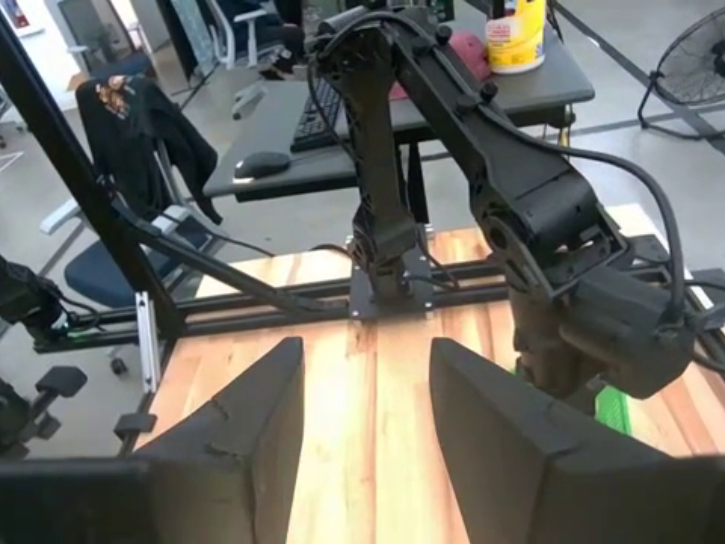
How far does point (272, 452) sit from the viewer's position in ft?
0.217

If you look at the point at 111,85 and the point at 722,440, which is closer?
the point at 722,440

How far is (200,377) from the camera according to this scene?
0.724 meters

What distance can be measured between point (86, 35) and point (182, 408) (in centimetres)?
499.2

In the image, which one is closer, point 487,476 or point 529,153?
point 487,476

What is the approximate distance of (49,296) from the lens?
31.48 inches

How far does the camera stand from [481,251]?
813 mm

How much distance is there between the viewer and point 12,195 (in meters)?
3.616

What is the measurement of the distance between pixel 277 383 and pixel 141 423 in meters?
0.687

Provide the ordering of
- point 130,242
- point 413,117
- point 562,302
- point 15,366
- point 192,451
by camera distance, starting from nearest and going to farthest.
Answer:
point 192,451 → point 562,302 → point 130,242 → point 413,117 → point 15,366

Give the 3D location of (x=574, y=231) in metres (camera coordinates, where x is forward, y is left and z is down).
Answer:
(0.363, -0.152, -0.029)

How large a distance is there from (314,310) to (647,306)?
1.643 ft

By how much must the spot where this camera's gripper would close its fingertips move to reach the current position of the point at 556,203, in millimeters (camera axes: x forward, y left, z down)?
(247, -134, -68)

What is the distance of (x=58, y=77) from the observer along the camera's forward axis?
4.564 m

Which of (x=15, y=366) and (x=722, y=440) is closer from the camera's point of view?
(x=722, y=440)

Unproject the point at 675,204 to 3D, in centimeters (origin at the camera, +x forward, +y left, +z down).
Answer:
(214.8, -131.1, -28.3)

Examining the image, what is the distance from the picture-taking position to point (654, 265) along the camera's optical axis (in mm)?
695

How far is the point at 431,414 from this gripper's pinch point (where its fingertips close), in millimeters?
522

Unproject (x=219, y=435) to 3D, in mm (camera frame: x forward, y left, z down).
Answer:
(61, 18, 21)

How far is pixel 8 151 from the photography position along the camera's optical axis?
438.2cm

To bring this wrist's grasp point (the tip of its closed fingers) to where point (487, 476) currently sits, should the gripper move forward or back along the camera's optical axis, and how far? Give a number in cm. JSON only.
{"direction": "back", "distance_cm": 3.1}

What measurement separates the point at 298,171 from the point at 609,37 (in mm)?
3632

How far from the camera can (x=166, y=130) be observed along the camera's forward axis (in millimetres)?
1638

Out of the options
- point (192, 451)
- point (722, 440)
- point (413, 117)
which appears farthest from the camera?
point (413, 117)

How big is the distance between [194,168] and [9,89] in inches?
49.06

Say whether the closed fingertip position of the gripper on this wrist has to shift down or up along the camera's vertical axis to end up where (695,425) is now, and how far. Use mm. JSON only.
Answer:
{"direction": "down", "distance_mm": 141}

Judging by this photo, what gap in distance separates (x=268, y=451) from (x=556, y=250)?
13.46 inches
